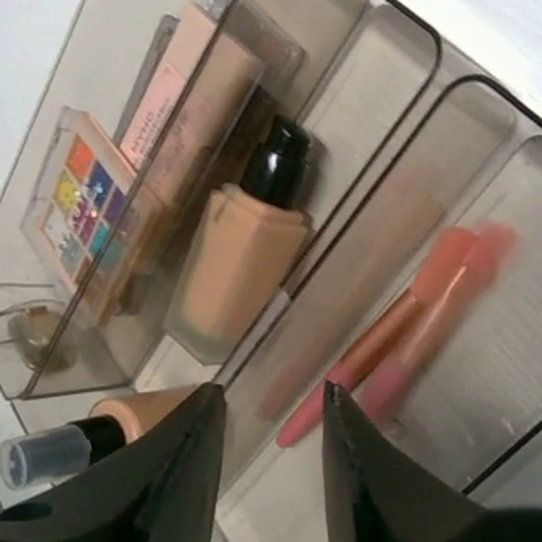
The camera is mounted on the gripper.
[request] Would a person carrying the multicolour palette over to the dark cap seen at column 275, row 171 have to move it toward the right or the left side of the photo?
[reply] right
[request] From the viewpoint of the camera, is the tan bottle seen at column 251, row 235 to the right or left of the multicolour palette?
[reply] right
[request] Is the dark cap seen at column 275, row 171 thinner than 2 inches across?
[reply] yep
